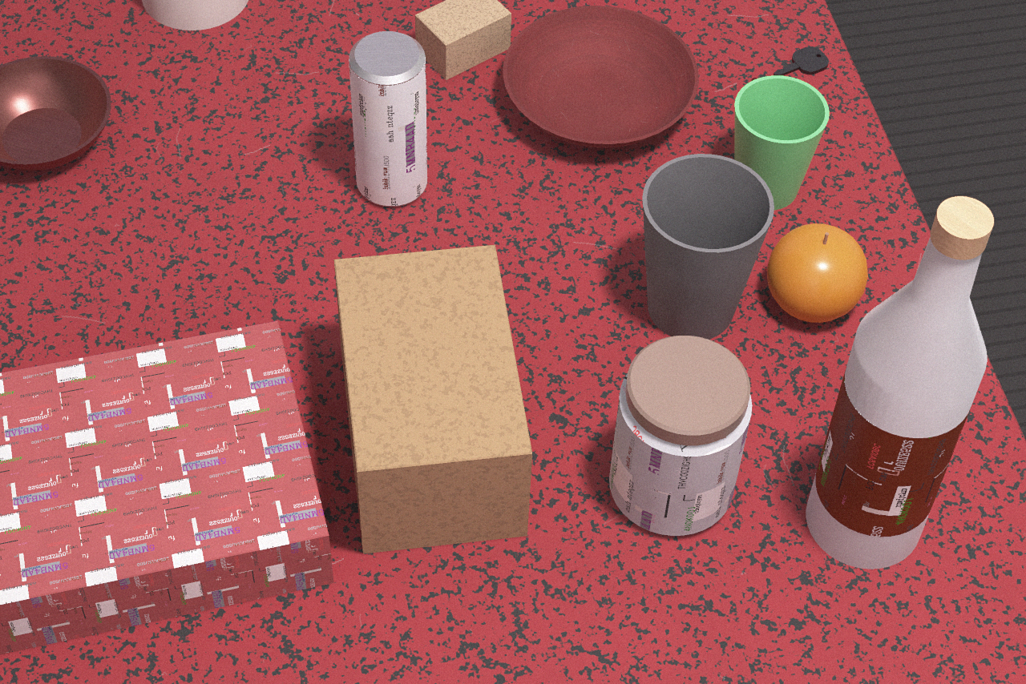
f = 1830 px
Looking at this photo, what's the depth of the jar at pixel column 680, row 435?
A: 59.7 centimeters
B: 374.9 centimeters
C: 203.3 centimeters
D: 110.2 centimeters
D: 110.2 centimeters
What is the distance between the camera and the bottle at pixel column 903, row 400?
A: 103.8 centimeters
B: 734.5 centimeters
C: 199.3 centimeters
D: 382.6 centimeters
A: 103.8 centimeters
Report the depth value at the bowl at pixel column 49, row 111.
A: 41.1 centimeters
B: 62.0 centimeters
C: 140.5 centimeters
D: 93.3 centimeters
C: 140.5 centimeters
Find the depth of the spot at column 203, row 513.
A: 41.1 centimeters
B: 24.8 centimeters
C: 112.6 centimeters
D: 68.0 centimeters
C: 112.6 centimeters
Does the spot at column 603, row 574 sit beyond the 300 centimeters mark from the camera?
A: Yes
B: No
B: No
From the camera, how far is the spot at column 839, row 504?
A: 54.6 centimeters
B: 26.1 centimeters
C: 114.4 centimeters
C: 114.4 centimeters
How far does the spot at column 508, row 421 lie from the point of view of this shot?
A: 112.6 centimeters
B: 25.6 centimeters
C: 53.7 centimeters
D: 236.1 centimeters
A: 112.6 centimeters
